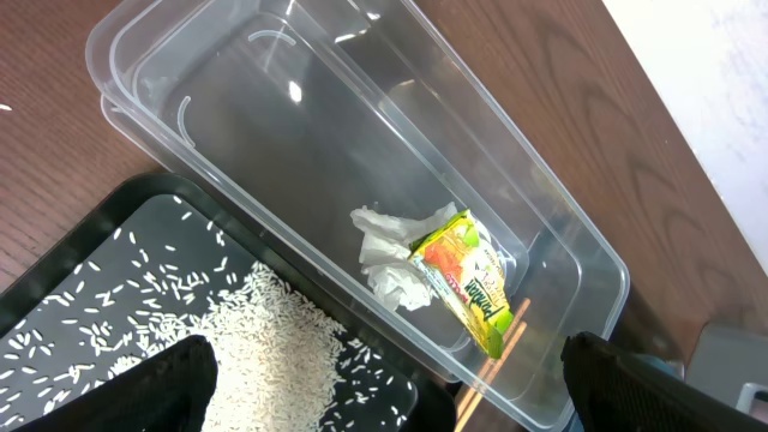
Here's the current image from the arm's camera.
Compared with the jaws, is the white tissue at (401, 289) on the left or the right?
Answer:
right
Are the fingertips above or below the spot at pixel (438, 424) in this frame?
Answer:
above
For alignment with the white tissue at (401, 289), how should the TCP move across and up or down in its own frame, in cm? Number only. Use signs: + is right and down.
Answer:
(1.0, 8.9)
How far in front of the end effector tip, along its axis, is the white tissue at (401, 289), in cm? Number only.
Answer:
14.5
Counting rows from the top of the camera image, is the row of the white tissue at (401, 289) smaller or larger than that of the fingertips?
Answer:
smaller
